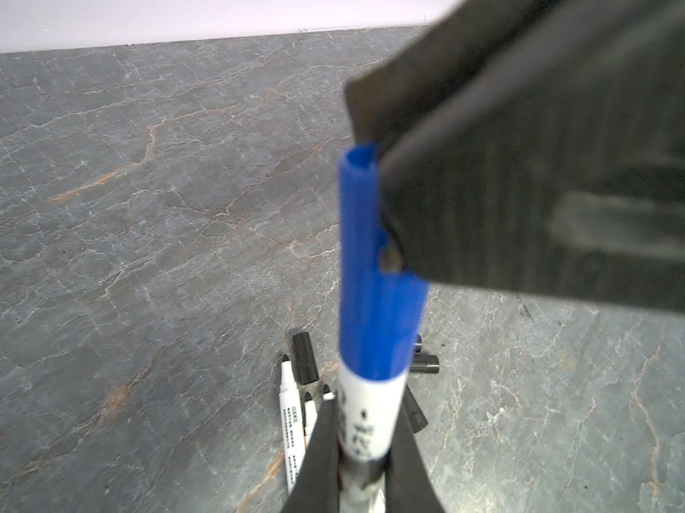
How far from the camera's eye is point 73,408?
0.192 meters

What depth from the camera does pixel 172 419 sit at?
198mm

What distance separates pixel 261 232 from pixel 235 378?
0.117m

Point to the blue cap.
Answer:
(364,285)

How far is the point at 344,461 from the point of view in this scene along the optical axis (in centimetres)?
7.3

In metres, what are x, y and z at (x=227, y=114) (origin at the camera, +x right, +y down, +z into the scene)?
(-0.128, -0.149, 0.327)

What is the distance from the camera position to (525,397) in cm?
24.5

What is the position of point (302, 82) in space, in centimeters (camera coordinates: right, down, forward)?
(-5.2, -21.3, 37.7)

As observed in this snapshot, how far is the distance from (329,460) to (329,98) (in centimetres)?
38.4

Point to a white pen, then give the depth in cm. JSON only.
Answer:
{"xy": [371, 400], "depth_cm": 6.0}

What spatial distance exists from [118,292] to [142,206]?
0.247 ft

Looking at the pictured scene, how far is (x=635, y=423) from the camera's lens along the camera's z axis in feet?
0.825

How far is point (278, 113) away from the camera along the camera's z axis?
13.51 inches

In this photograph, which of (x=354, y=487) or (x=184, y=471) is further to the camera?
(x=184, y=471)

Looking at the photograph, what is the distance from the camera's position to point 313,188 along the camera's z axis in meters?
0.303

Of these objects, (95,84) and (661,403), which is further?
(95,84)

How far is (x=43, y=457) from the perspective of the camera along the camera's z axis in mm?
180

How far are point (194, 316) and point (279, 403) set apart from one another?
90 millimetres

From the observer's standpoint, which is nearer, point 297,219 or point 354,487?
point 354,487
